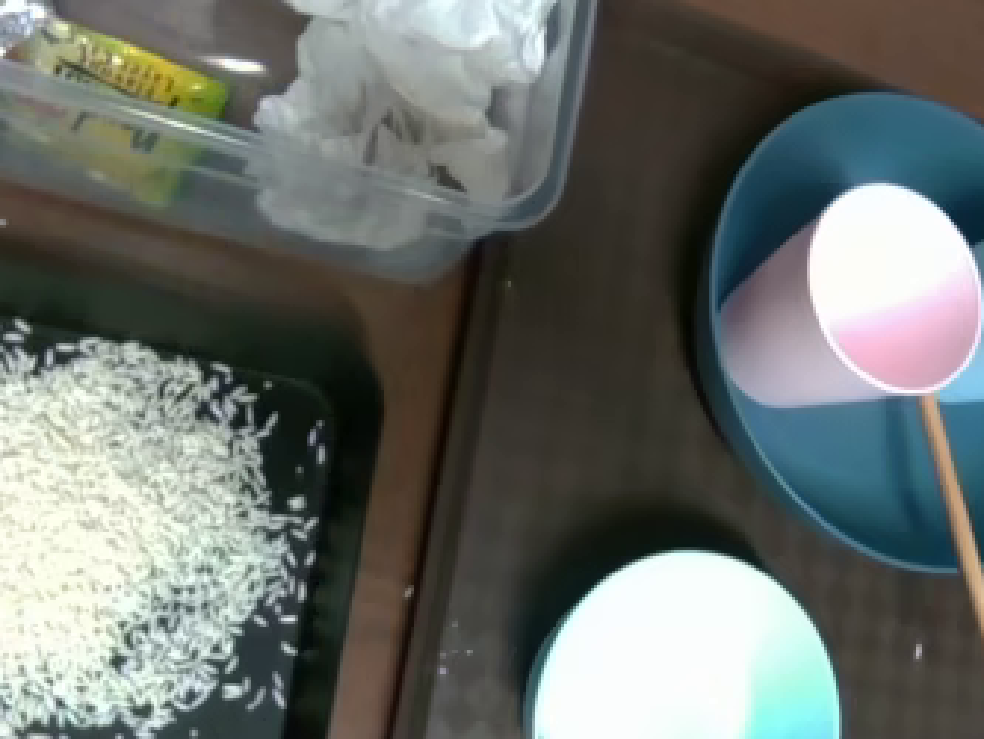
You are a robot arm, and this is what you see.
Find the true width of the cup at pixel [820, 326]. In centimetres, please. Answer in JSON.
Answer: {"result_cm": 9.5}
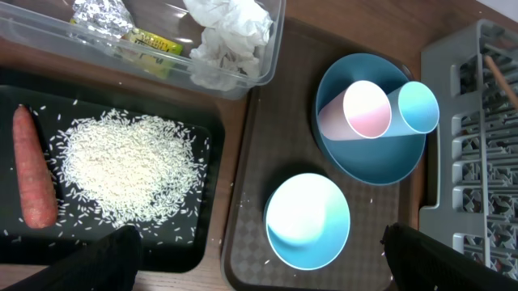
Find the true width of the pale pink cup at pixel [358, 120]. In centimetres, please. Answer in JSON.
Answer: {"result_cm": 9.5}
